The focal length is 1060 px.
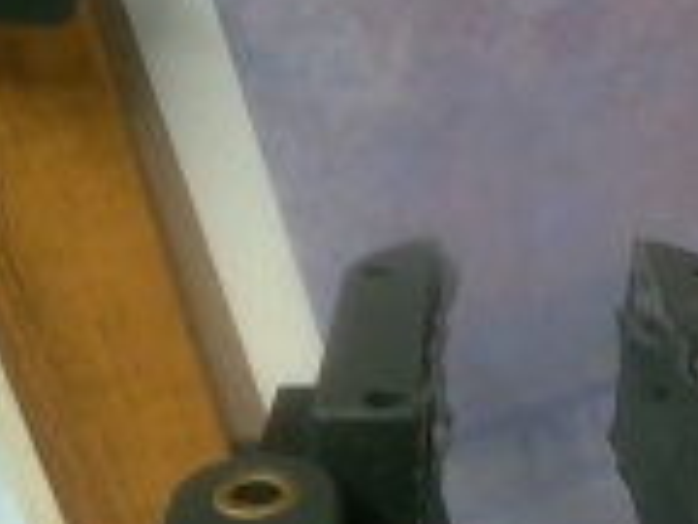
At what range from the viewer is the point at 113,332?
0.141m

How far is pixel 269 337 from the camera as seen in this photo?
0.140 m

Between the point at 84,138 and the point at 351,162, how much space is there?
0.109 feet

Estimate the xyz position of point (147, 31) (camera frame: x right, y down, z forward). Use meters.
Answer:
(-0.024, -0.028, 0.132)

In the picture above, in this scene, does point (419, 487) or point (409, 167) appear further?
point (409, 167)

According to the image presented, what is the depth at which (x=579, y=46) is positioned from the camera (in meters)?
0.141

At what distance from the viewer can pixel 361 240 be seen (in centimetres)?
13.6

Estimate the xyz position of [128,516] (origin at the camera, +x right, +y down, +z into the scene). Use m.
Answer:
(-0.029, 0.033, 0.139)

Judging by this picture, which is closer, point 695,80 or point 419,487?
point 419,487

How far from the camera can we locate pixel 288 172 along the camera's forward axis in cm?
12.9

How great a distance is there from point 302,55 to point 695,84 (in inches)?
2.25

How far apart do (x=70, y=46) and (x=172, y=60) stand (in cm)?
1.2

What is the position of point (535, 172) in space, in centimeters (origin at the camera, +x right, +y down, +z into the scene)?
(2.6, -1.2, 14.2)

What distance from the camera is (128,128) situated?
0.135 meters

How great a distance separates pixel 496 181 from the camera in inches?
5.51

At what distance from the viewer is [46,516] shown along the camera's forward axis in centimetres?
13.6

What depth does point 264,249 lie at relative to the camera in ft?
0.440

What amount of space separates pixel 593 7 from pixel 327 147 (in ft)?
0.138

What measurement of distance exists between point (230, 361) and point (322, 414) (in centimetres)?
6.3
